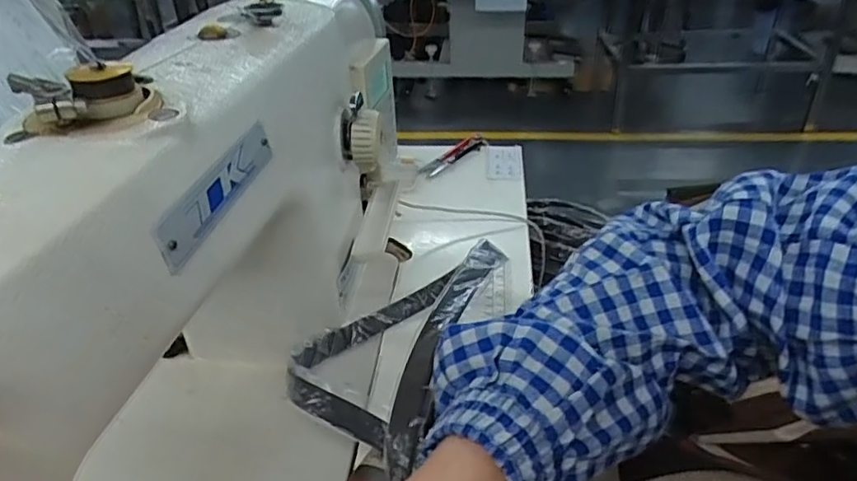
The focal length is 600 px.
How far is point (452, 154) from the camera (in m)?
0.680
